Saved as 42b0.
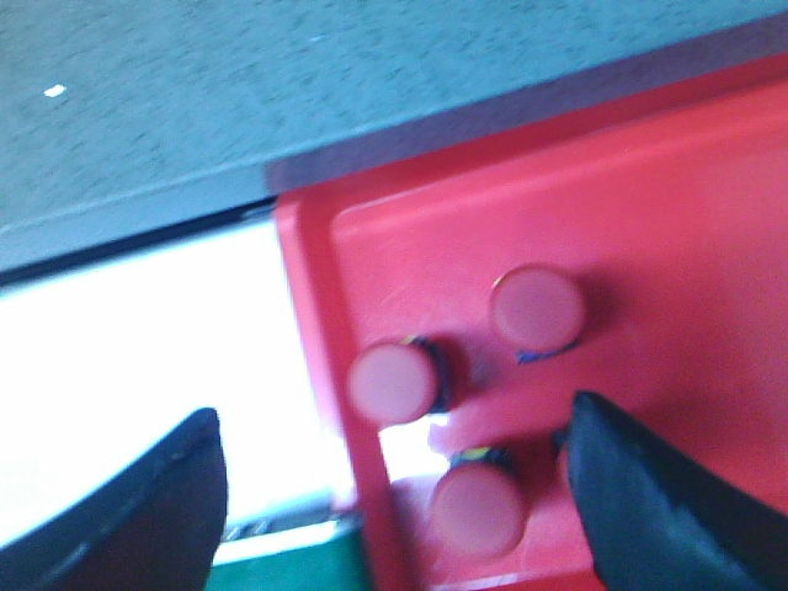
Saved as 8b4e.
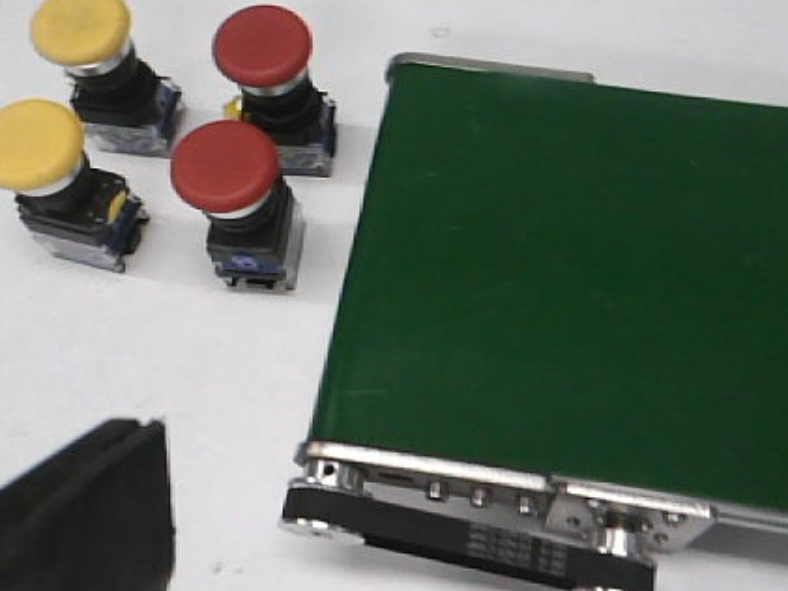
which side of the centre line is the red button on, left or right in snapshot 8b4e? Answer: left
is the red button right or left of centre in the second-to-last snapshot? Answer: right
